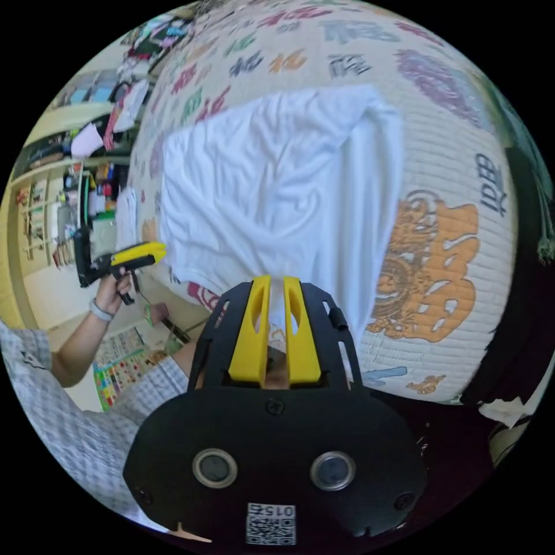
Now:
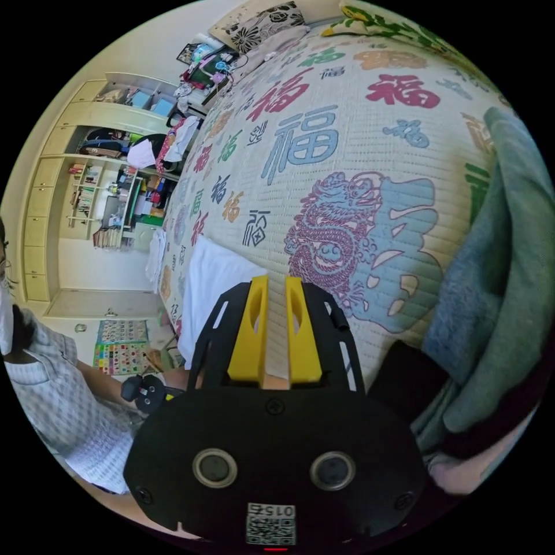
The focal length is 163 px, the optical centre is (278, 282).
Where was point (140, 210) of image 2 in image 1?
[94, 208]
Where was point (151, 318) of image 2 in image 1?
[140, 322]
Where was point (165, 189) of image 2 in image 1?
[116, 174]
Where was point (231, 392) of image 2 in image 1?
on the gripper
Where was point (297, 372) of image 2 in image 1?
on the gripper
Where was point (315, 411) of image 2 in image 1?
on the gripper
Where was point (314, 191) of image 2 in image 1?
out of view
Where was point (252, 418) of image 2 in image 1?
on the gripper
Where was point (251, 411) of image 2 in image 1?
on the gripper
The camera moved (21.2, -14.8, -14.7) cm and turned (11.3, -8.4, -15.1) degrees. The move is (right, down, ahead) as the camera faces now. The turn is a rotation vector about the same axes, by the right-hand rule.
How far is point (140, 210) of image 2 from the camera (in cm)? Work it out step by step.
Same point in image 1: (94, 208)
Lens distortion: too large to triangulate
Depth by eye ~ 186.3 cm
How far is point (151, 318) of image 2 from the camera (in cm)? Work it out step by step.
Same point in image 1: (140, 322)
Lens distortion: too large to triangulate
Depth by eye ~ 202.7 cm
